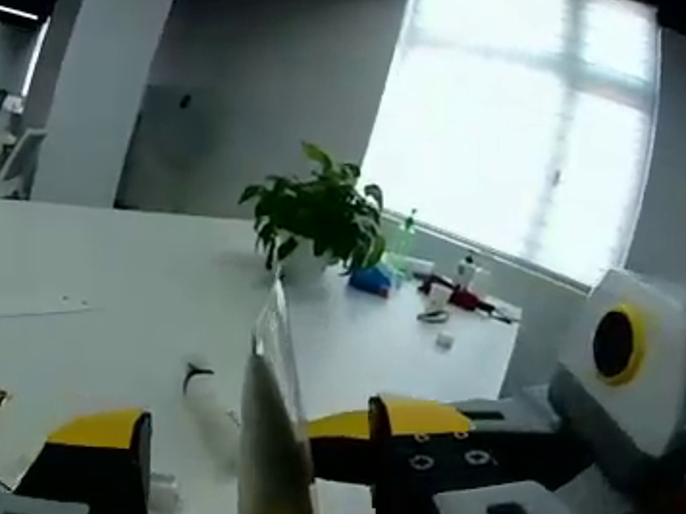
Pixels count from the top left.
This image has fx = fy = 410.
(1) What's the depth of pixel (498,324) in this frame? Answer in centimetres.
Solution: Pixel (498,324) sits about 137.8 cm away.
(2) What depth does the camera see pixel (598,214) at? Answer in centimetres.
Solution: Estimated at 206.4 cm.
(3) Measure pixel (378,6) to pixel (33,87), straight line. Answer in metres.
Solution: The distance is about 2.768 m.
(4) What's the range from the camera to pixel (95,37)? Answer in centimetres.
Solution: I'd estimate 221.1 cm.
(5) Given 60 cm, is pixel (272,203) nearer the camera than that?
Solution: no
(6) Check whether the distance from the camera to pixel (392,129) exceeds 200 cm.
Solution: yes
